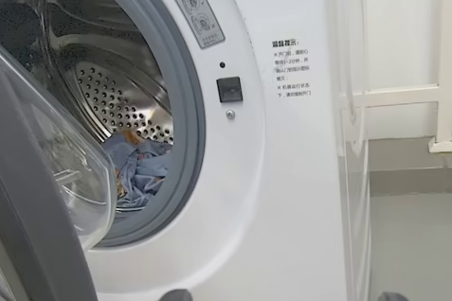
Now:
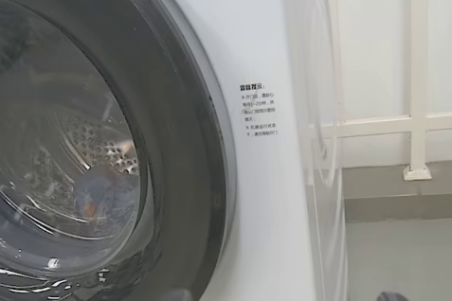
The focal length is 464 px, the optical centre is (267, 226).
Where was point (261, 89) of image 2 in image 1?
[294, 45]
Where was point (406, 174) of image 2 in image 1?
[432, 146]
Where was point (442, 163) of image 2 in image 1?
out of view
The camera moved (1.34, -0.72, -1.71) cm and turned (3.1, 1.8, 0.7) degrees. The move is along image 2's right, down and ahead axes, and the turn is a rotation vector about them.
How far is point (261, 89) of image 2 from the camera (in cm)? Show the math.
Match in image 1: (294, 45)
Lens distortion: small
Without the rotation = (294, 45) rotated by (-3.1, -1.8, -0.7) degrees = (277, 73)
Disparity in x = 277 - 261 = 16 px
Pixels from centre = 277 - 267 = 10 px
Depth = (focal length * move right - pixels from centre * move ahead) / disparity = (464 * 1.34 - 10 * (-1.71)) / 16 = (621.76 - (-17.1)) / 16 = 638.86 / 16 = 39.9 cm
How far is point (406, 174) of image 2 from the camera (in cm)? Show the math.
Match in image 1: (432, 146)
Lens distortion: small
Without the rotation = (432, 146) rotated by (-3.1, -1.8, -0.7) degrees = (414, 170)
Disparity in x = 414 - 406 = 8 px, too small to triangulate
Depth ~ 116.0 cm
